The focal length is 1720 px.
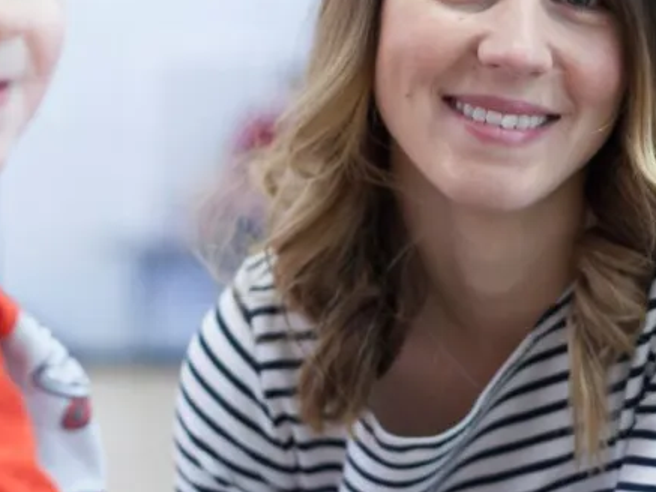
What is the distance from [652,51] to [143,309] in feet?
31.9

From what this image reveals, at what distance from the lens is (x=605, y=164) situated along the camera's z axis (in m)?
1.71

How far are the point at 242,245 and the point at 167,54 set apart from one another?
29.1 ft

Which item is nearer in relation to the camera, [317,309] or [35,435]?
[35,435]

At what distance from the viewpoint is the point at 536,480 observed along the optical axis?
1.75m

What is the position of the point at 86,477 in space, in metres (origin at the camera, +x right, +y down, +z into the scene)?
(-0.17, 0.17, 1.28)

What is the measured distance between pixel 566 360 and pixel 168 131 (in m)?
9.40

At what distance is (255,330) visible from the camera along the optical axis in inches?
71.6

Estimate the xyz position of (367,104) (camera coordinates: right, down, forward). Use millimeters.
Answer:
(40, -142, 1725)

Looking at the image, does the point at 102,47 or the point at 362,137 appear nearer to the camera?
the point at 362,137

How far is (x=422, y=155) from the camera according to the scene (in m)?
1.62

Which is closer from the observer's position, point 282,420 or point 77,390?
point 77,390

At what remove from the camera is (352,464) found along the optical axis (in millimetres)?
1764

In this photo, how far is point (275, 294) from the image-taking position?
71.2 inches

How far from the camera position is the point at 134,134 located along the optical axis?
11061mm

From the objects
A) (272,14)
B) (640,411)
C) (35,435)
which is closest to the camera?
(35,435)

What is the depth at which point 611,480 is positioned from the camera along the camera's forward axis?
1.71m

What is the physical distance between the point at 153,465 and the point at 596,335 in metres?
4.88

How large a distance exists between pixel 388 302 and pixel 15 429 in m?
0.71

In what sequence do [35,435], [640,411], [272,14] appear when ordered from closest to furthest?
[35,435] → [640,411] → [272,14]

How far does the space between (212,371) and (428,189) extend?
0.99ft

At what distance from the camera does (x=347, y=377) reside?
175cm

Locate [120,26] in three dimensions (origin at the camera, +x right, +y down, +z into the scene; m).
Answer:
(-1.29, -1.38, 11.01)
